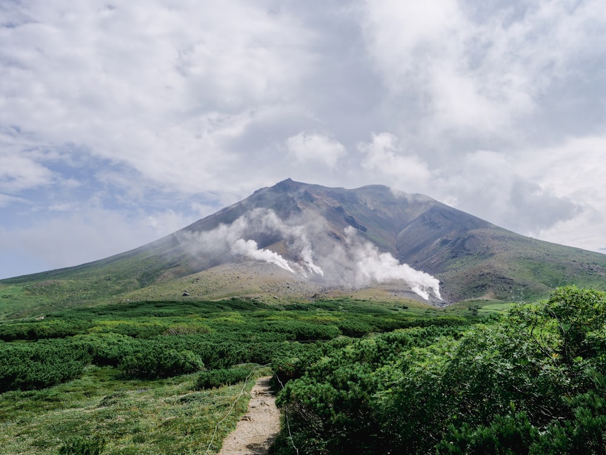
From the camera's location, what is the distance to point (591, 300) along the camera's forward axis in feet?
23.0

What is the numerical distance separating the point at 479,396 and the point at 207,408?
14.7m

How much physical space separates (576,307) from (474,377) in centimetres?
306

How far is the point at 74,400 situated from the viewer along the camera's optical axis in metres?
19.8

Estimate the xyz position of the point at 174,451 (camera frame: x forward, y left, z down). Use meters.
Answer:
(11.62, 5.00, 8.70)

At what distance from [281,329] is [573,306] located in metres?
43.7

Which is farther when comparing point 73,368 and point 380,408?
point 73,368

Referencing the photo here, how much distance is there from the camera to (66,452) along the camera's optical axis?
11.0 metres

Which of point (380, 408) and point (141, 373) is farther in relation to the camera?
point (141, 373)

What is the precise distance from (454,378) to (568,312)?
3.15 metres

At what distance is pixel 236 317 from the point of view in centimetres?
6450

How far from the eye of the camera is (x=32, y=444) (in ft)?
41.5

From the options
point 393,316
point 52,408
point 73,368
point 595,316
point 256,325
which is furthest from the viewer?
point 393,316

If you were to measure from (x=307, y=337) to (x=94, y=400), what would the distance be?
2912 cm

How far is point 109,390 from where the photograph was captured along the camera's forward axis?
73.2ft

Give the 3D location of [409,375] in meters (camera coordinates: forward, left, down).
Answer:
(7.42, -2.64, 3.67)

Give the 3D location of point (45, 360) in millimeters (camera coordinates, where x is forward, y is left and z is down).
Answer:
(25719, 22120, 11385)

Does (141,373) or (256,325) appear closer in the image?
(141,373)

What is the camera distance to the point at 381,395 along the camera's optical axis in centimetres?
834

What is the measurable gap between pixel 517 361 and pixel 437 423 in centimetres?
227

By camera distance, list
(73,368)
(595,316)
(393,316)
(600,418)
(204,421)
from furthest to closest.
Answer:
(393,316) → (73,368) → (204,421) → (595,316) → (600,418)

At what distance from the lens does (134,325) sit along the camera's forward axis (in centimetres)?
4816

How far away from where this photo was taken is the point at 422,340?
1478 centimetres
